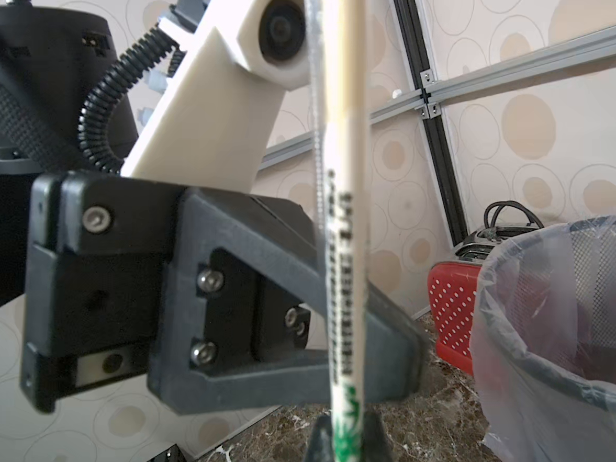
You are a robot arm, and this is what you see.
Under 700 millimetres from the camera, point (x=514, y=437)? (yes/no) yes
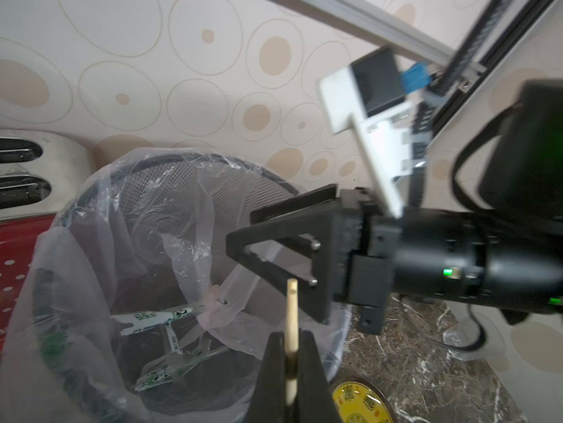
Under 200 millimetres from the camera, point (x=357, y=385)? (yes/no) no
